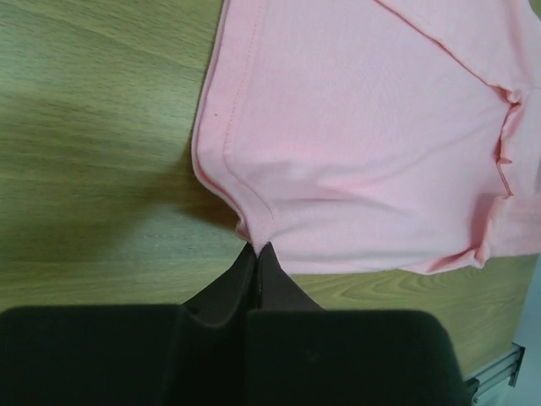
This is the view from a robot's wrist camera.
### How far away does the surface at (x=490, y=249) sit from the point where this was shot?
around 44.2 cm

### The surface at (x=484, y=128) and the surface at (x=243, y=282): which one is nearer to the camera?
the surface at (x=243, y=282)

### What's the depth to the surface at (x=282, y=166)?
around 21.5 cm

